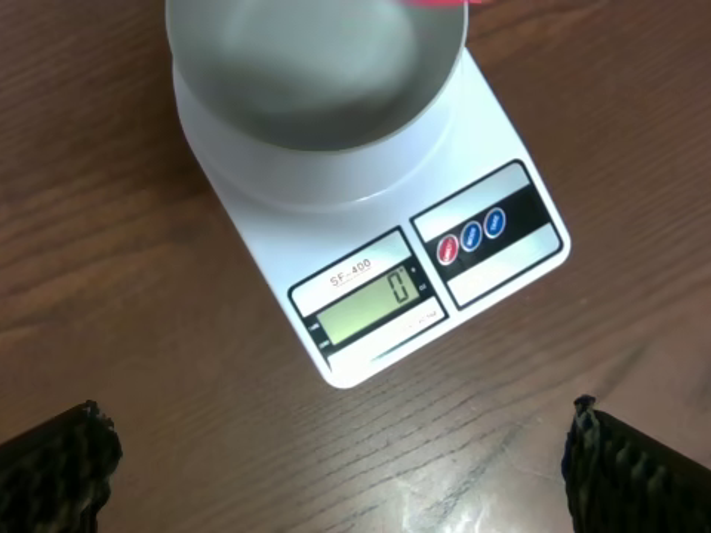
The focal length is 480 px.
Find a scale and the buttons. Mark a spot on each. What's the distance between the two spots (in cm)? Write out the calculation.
Scale: pixel (375, 236), depth: about 24.8 cm
Buttons: pixel (473, 236), depth: about 25.4 cm
Difference across the image: about 5.2 cm
Depth difference = 25.4 - 24.8 = 0.6 cm
Distance = sqrt(difference across the image^2 + depth difference^2) = sqrt(5.2^2 + 0.6^2) = 5.2 cm
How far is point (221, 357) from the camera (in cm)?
26.5
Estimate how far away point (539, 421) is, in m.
0.269
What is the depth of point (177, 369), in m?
0.264
